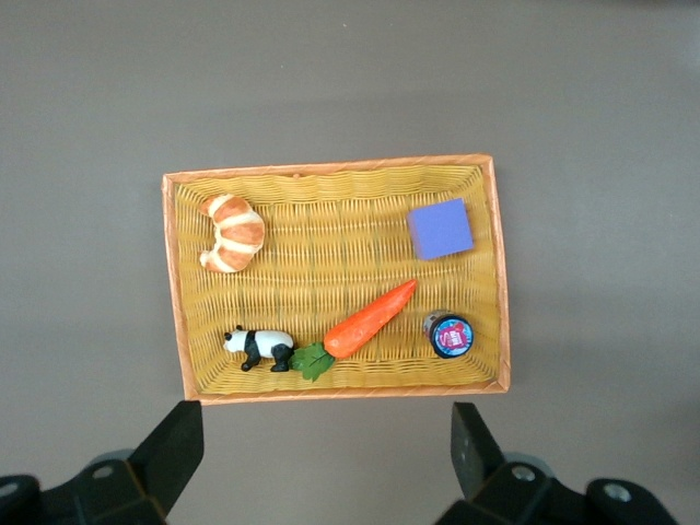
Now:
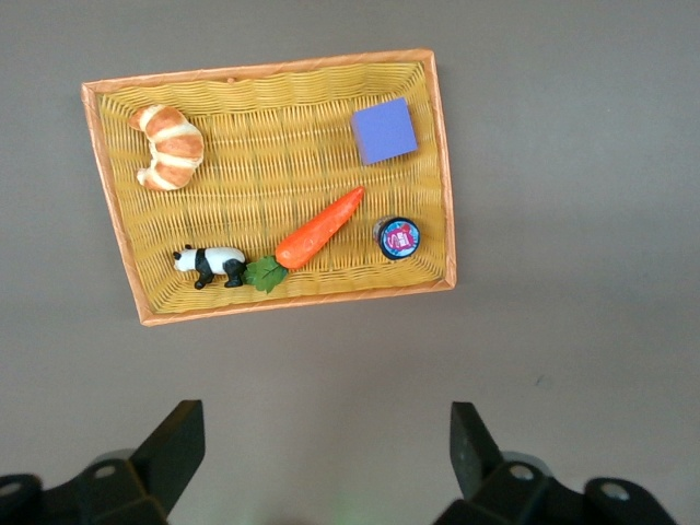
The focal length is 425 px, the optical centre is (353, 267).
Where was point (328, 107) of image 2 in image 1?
[386, 202]
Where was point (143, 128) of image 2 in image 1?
[211, 214]
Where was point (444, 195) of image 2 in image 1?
[499, 294]
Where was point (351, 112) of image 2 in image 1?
[408, 207]
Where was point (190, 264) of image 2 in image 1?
[240, 345]
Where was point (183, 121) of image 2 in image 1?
[248, 210]
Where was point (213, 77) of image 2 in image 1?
[281, 172]
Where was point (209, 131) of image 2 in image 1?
[271, 219]
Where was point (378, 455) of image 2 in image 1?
out of view
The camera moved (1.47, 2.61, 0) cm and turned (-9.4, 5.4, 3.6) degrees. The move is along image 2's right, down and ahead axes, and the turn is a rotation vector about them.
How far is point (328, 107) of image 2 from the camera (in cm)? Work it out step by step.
Match in image 1: (386, 202)
Lens distortion: small
Corrected for the turn = (386, 202) rotated by (9.4, -5.4, -3.6) degrees = (340, 128)
Shift in y = 128 - 107 = 21 px
Pixels from centre = 128 - 267 = -139 px
Depth = (focal length * move down - pixels from centre * move ahead) / shift = (425 * 2.61 - (-139) * 0) / 21 = (1109.25 - 0) / 21 = 1109.25 / 21 = 52.8 cm
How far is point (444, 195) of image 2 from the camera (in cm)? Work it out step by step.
Match in image 1: (499, 294)
Lens distortion: small
Corrected for the turn = (499, 294) rotated by (9.4, -5.4, -3.6) degrees = (455, 217)
Shift in y = 217 - 195 = 22 px
Pixels from centre = 217 - 267 = -50 px
Depth = (focal length * move down - pixels from centre * move ahead) / shift = (425 * 2.61 - (-50) * 0) / 22 = (1109.25 - 0) / 22 = 1109.25 / 22 = 50.4 cm
